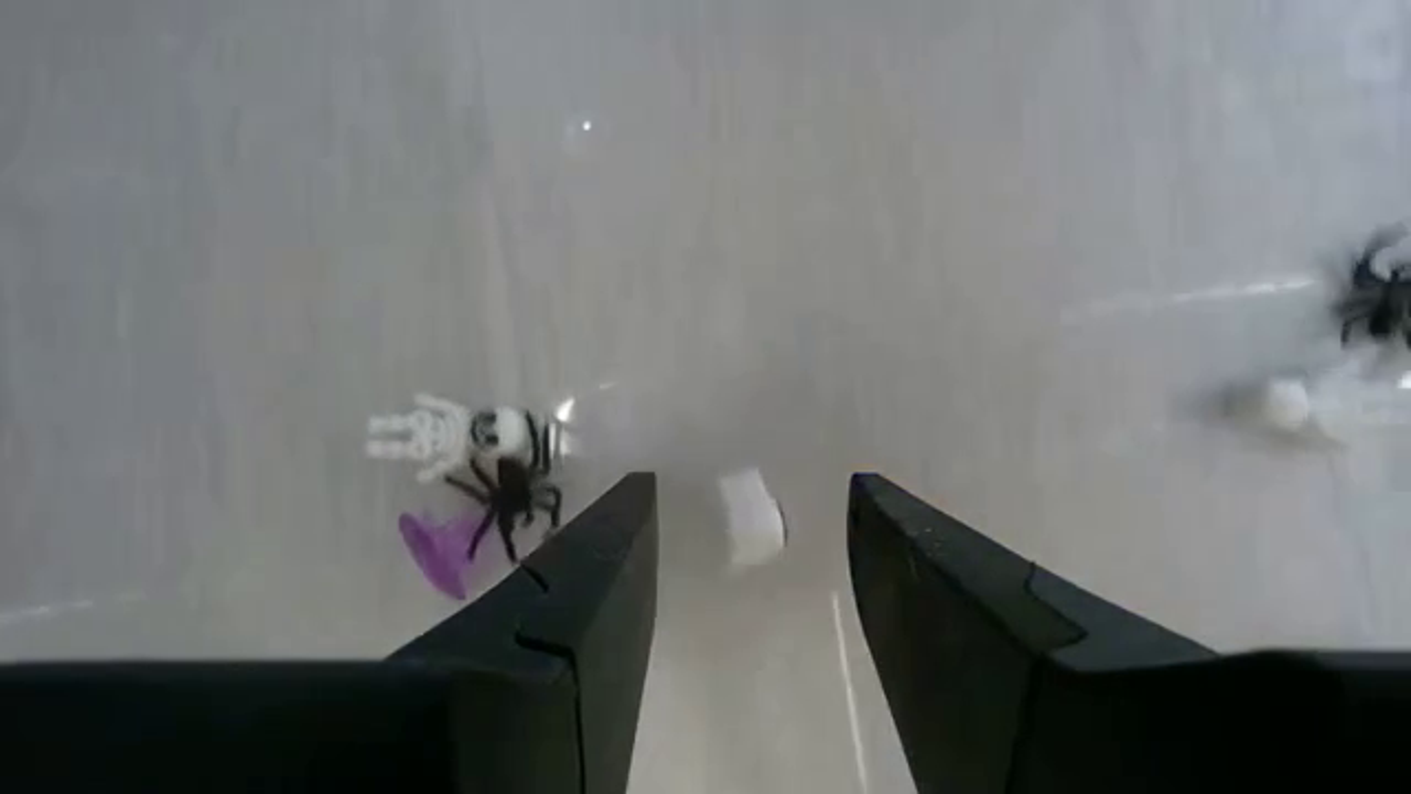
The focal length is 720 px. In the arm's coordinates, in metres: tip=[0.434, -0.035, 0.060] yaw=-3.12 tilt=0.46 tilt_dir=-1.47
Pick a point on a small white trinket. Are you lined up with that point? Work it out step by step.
Small white trinket: at (752, 517)
Going straight down, the gripper lands at: (758, 500)
Offset right in the image ≈ -0.002 m
Offset up in the image ≈ -0.004 m
Image right, in the arm's axes = (cos(yaw), sin(yaw)) = (cos(-3.12), sin(-3.12)) = (-1.000, -0.022)
Image up, in the arm's axes = (-sin(yaw), cos(yaw)) = (0.022, -1.000)
Move = offset right × image right + offset up × image up = -0.002 × (-1.000, -0.022) + (-0.004) × (0.022, -1.000) = (0.002, 0.004) m
Target = tip + move = (0.434, -0.035) + (0.002, 0.004) = (0.436, -0.031) m
Distance to move = √(0.002² + 0.004²) = 0.004 m
Lined up (within 0.02 m)? 0.004 < 0.02, so yes
